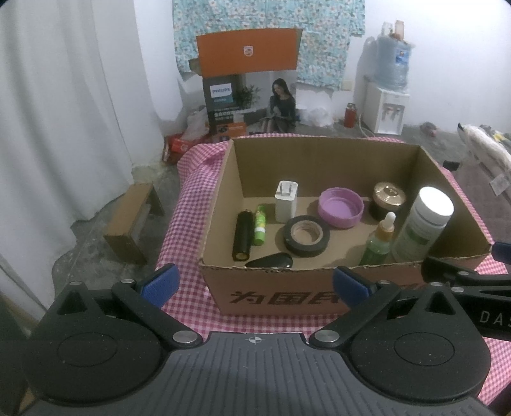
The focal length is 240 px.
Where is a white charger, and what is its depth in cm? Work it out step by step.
Location: (286, 192)
Endpoints: (275, 201), (296, 202)
Size in pixels = √((296 - 275)² + (202 - 201)²) = 21 px
True size ≈ 2.9 cm
Distance from the camera = focal length · true size / size in pixels = 240 · 2.9 / 21 = 33.1 cm
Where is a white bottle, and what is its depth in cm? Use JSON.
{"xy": [431, 210], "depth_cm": 21.2}
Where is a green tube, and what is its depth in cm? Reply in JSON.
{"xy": [259, 231], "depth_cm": 32.7}
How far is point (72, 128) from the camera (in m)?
0.796
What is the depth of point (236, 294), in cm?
21.1
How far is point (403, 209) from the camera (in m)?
0.355
